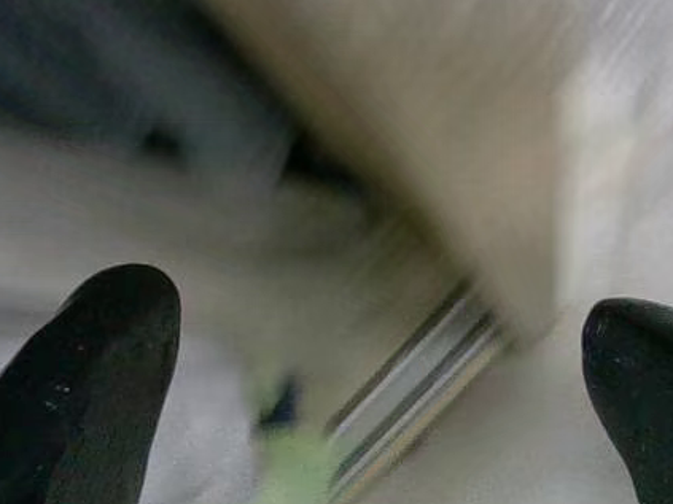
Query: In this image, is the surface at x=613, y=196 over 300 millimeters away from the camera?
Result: yes
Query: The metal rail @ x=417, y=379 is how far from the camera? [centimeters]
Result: 61.0 centimeters
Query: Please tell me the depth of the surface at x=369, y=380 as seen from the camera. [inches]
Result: 24.0 inches
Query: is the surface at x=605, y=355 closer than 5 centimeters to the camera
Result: no
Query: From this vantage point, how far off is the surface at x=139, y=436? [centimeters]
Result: 8.7 centimeters
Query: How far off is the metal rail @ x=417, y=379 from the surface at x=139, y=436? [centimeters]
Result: 54.1 centimeters
